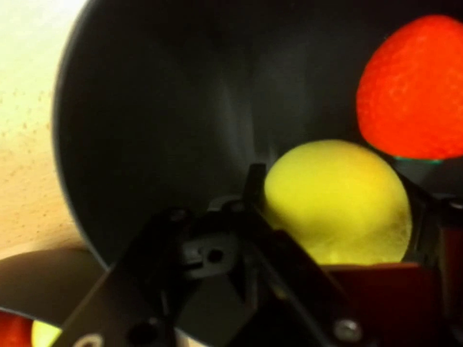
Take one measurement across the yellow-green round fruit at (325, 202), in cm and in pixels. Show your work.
Physical span ≈ 5.4 cm
Opposite edges: (264, 202), (410, 202)
Span in the image = 410 − 264 = 146 px
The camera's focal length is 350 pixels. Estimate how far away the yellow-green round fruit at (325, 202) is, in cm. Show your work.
Depth = focal length × physical span ÷ span in the image = 350 × 5.4 ÷ 146 = 12.9 cm
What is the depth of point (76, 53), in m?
0.098
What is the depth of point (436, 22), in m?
0.118
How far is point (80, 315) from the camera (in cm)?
7.7
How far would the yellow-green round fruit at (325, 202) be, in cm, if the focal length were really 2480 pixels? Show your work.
Depth = focal length × physical span ÷ span in the image = 2480 × 5.4 ÷ 146 = 91.7 cm
